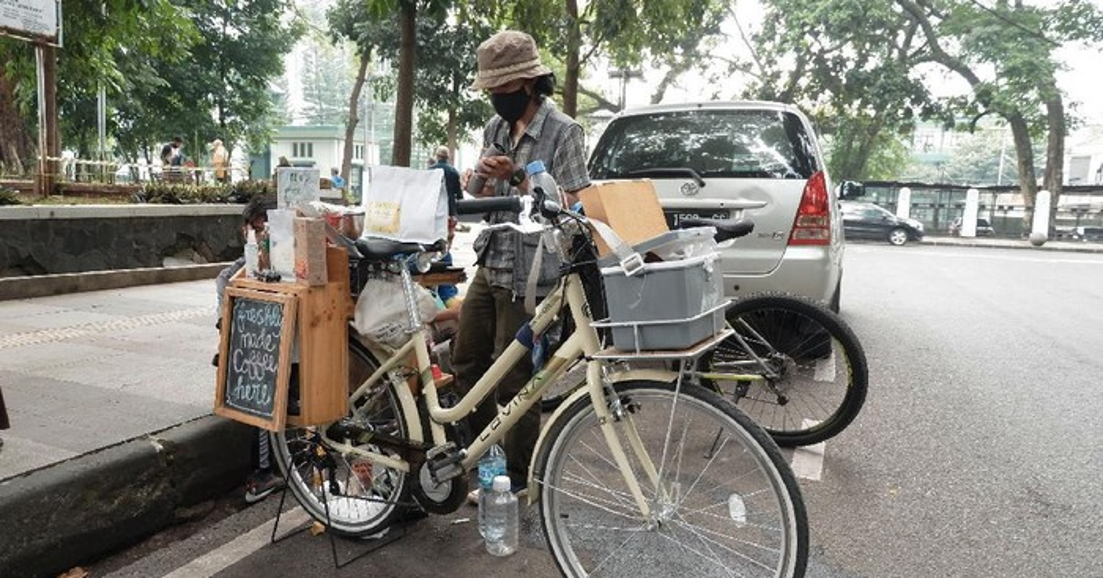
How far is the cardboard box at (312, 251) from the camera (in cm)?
244.5
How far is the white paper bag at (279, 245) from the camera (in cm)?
254.9
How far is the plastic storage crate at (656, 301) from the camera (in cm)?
195.0
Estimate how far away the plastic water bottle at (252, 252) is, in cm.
271.1
